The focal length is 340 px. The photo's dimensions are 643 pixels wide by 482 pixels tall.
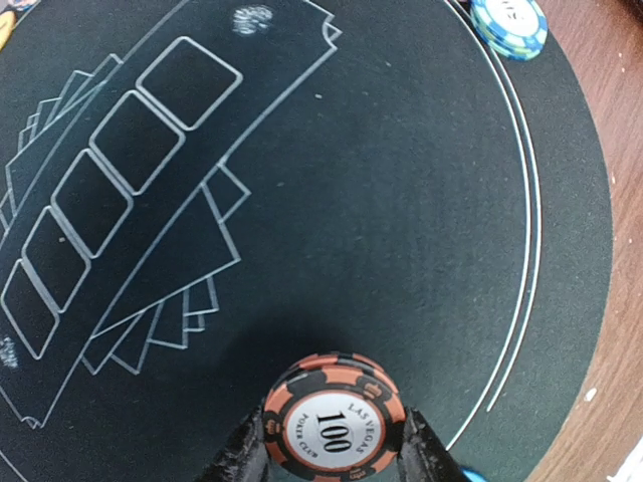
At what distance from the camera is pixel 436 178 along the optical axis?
12.4 cm

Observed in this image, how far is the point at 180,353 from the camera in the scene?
0.123m

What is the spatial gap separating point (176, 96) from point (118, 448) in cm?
16.6

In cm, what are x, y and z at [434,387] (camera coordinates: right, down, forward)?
(4.1, 5.3, 12.0)

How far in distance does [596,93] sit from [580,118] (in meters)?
0.027

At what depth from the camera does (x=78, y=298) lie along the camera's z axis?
12.5cm

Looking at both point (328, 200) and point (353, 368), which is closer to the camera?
point (353, 368)

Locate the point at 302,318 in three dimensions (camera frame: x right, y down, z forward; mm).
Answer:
(-10, 25, 123)

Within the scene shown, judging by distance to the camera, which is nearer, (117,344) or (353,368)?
(353,368)

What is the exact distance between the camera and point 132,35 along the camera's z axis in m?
0.131

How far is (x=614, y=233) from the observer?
12.3 cm

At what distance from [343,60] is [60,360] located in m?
0.193

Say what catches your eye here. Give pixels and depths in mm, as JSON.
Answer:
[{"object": "round black mat", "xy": [402, 201], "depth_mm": 124}]

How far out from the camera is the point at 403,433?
3.06 inches

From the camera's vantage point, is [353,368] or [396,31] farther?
[396,31]

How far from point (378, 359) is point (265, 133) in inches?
3.83

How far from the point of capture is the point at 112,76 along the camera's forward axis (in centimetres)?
13.0

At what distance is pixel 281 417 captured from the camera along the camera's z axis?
3.31 inches
